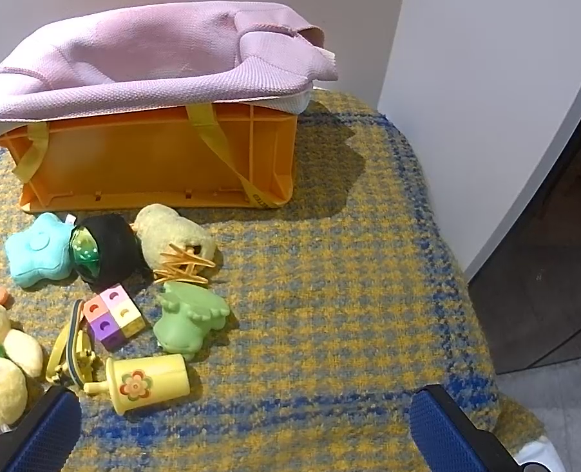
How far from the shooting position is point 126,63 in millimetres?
394

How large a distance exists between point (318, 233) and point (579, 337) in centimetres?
66.7

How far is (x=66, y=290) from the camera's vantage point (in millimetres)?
315

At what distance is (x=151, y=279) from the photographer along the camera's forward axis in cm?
33.1

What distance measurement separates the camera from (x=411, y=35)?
473 millimetres

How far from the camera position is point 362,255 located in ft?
1.185

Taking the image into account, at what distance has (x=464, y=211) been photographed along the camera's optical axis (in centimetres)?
38.7

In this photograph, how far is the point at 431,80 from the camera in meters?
0.436

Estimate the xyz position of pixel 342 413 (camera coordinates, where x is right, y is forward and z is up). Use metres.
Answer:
(0.041, 0.273, -0.129)

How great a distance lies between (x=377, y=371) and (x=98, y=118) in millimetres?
299

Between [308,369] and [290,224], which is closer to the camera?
[308,369]

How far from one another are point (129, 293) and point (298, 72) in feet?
0.756

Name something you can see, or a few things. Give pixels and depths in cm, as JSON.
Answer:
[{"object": "yellow strap", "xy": [72, 348], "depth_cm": 26.1}, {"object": "black-and-green ball", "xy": [104, 248], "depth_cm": 28.6}, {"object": "pink bag", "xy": [136, 65], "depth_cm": 40.0}, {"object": "orange crate", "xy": [162, 161], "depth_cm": 34.2}, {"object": "chick", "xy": [169, 232], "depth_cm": 30.6}, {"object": "yellow cup", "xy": [149, 384], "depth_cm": 24.3}]

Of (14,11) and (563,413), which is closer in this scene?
(14,11)

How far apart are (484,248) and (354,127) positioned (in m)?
0.224

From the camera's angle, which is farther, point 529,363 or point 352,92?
point 529,363

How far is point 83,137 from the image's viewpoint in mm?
301

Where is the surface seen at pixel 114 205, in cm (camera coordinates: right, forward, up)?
(-17.2, 36.6, 3.3)
